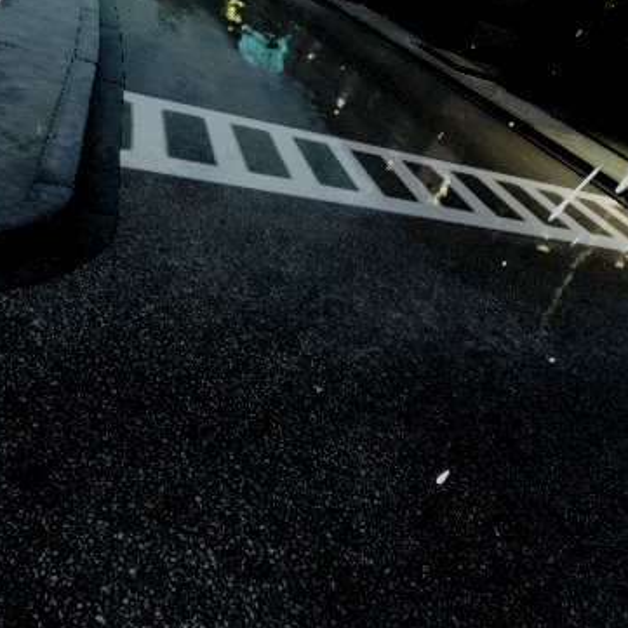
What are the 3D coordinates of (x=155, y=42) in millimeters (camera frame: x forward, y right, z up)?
(11719, -3298, 5721)

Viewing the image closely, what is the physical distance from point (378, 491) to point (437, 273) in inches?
139

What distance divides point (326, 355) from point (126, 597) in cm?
244

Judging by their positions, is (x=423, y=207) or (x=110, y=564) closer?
(x=110, y=564)

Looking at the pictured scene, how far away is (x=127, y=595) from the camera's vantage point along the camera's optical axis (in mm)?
2788

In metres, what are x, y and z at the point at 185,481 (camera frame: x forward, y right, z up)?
(3.39, -0.76, -0.99)

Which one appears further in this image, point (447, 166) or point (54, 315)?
point (447, 166)

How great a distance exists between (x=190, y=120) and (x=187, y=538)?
6900 mm

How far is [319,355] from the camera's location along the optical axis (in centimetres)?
472

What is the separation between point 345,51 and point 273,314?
1595cm

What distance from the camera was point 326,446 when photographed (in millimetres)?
3922

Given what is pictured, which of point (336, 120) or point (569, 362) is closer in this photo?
point (569, 362)

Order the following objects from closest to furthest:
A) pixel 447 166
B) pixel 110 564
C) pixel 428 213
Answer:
pixel 110 564, pixel 428 213, pixel 447 166

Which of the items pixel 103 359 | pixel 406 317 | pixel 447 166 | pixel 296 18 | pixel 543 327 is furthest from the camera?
pixel 296 18

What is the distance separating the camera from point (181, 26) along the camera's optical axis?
13766 millimetres

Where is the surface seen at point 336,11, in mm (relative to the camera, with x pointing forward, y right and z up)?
(27252, 1185, 15086)

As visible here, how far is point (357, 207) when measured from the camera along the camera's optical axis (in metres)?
7.60

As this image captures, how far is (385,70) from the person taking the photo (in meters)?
17.5

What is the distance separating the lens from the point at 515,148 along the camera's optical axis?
13745mm

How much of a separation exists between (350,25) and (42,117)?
2193cm

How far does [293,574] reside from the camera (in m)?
3.10

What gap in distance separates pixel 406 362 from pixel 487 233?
407cm

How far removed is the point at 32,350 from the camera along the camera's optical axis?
12.8 feet
